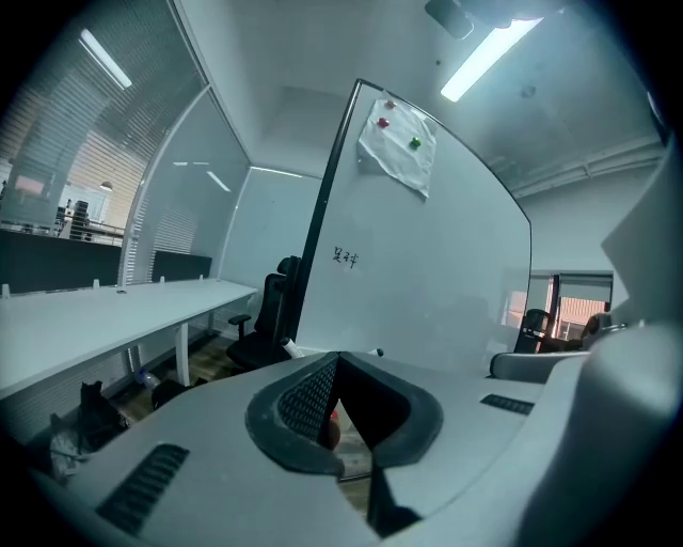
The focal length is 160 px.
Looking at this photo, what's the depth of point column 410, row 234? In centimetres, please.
33.3 cm.
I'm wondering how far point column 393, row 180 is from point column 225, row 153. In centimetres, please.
183.4 cm.
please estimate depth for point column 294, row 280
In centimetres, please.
26.9 cm.
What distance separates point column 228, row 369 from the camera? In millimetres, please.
1286 mm.
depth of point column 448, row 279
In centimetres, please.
37.1 cm.
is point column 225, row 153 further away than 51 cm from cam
Yes.
